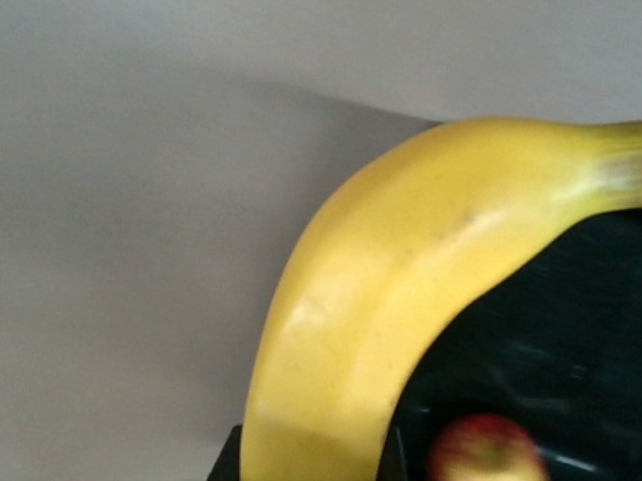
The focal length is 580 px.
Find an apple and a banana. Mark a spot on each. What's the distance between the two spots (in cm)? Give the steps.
Apple: at (484, 456), depth ≈ 33.1 cm
Banana: at (460, 203), depth ≈ 11.4 cm
Difference in the image plane ≈ 13.5 cm
Depth difference = 33.1 − 11.4 = 21.7 cm
Total distance = √(difference in the image plane² + depth difference²) = √(13.5² + 21.7²) = 25.6 cm
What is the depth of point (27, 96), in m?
0.339
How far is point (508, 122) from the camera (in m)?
0.122
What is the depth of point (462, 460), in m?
0.333
